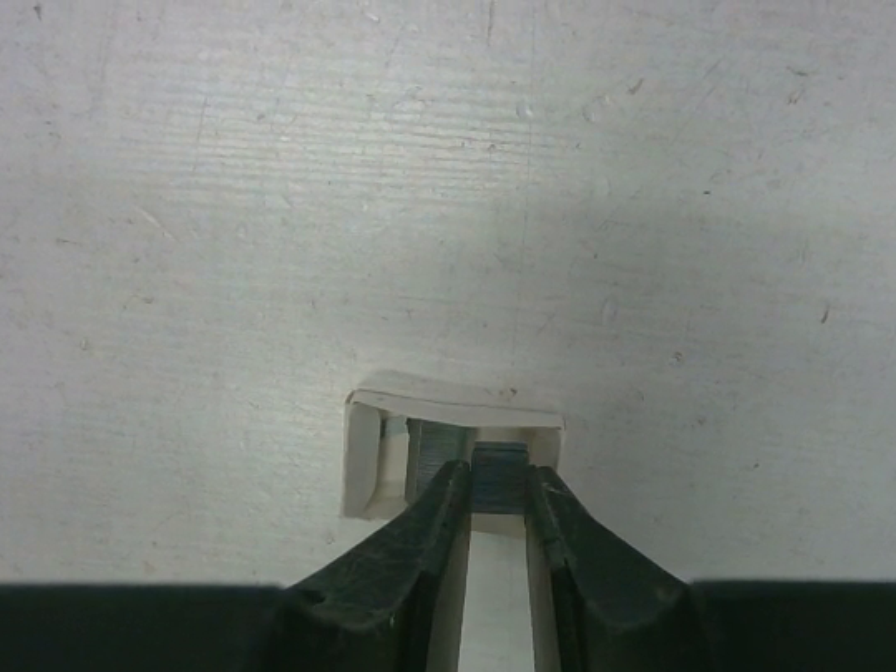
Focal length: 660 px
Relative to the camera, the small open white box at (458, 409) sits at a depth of 16.5 centimeters.
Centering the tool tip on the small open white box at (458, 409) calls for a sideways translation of 1.0 centimeters left.
